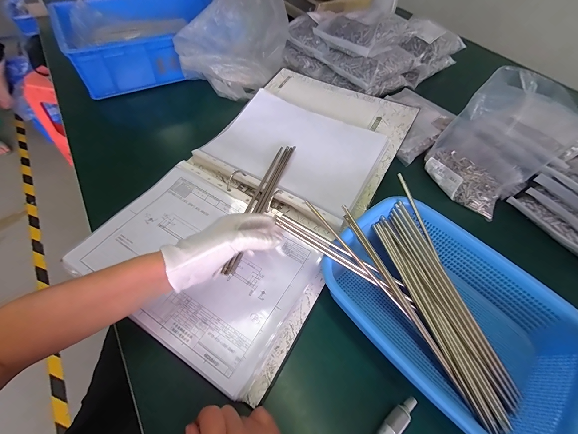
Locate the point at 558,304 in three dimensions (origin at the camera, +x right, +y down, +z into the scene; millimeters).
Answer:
(324, 106, 315)

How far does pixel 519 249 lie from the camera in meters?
0.50

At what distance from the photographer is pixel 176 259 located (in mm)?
254

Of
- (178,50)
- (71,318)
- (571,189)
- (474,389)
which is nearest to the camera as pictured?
(71,318)

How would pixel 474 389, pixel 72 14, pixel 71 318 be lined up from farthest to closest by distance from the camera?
pixel 72 14
pixel 474 389
pixel 71 318

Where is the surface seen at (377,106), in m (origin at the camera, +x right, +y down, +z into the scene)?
(0.191, -0.238, 0.568)

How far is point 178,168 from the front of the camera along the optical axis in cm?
45.8

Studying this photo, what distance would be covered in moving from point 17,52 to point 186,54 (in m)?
1.67

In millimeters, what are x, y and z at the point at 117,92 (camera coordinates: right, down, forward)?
(-399, -289, 606)

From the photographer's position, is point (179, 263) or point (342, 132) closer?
point (179, 263)

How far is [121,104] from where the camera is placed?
0.62 m

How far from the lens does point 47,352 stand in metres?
0.26

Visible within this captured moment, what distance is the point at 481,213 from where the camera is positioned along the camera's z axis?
1.550 ft

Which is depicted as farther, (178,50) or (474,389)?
(178,50)

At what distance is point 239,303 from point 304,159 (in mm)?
290

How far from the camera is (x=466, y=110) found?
42.2 cm

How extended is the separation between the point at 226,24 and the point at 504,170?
0.65 metres

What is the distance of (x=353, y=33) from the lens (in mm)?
609

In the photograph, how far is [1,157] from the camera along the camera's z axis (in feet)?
4.21

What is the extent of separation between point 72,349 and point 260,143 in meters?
0.97

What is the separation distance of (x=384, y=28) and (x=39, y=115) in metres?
1.44

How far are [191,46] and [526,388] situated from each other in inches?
31.26

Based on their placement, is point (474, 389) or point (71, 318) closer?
point (71, 318)
